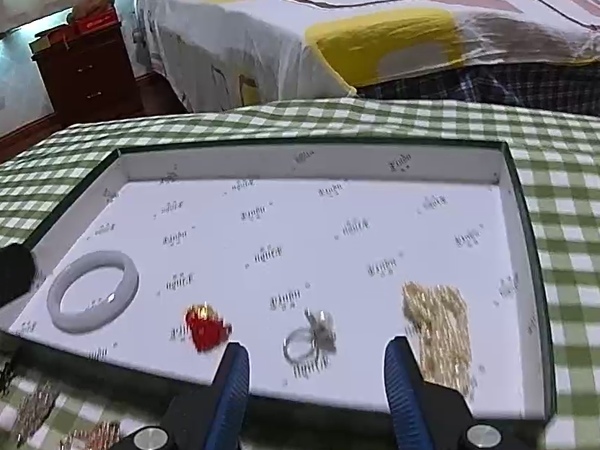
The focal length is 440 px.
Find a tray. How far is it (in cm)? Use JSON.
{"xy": [258, 230], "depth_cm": 30.1}
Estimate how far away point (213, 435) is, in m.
0.080
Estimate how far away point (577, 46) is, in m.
0.630
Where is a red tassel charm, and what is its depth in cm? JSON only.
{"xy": [210, 331], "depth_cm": 22.6}
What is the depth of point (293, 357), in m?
0.217
